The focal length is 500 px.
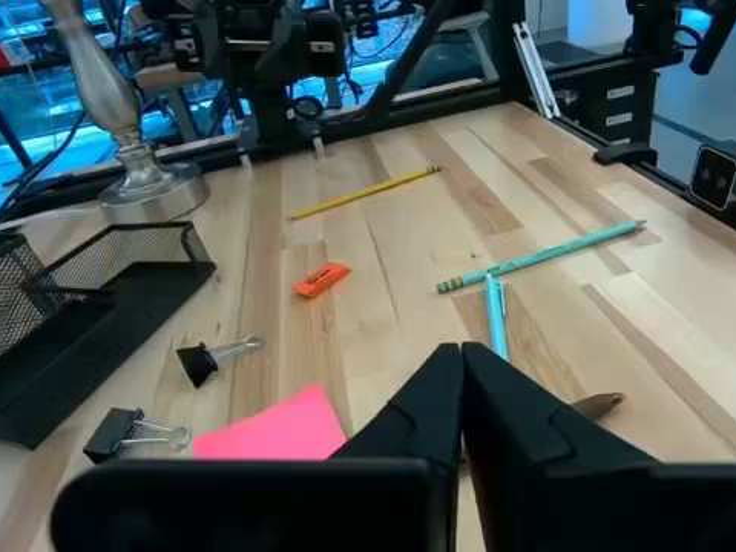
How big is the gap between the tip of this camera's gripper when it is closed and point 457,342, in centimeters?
23.0

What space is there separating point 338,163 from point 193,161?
23.0 centimetres

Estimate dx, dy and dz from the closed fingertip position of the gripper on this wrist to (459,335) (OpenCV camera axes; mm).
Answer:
(42, 21, 231)

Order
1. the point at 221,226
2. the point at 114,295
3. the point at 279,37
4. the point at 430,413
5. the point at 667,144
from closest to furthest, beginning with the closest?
the point at 430,413, the point at 114,295, the point at 279,37, the point at 221,226, the point at 667,144

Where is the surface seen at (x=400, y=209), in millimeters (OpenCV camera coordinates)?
(36, -70, 522)

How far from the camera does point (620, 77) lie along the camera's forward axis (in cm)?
75.9

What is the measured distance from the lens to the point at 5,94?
367.8 cm

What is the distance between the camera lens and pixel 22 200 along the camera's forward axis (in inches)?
28.98

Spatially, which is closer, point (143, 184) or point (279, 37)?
point (279, 37)

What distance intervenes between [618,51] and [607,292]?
63.5cm

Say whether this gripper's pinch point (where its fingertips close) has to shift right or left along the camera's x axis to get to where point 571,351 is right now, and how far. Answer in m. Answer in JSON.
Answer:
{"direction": "right", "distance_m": 0.108}

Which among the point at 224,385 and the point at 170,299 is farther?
the point at 170,299

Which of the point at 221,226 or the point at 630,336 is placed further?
the point at 221,226

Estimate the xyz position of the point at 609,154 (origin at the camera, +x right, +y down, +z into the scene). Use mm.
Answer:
(261, -132, 512)

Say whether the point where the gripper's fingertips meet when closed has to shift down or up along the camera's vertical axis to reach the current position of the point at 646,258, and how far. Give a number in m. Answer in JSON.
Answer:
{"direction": "up", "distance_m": 0.034}

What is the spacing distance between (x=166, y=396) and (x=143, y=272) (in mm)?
183

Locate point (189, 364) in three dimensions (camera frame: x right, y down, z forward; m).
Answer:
(-0.122, 0.061, 0.354)

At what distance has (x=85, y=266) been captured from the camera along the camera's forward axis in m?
0.481

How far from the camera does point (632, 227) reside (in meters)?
0.394

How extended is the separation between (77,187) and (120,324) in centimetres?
45.6

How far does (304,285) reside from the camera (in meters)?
0.428

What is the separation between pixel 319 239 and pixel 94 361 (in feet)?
0.711

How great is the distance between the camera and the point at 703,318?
29.8 centimetres

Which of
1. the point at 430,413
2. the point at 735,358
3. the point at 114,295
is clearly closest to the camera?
the point at 430,413

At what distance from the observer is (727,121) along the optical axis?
8.477 feet

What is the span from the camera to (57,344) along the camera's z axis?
0.400m

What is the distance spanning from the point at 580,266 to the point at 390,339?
160 millimetres
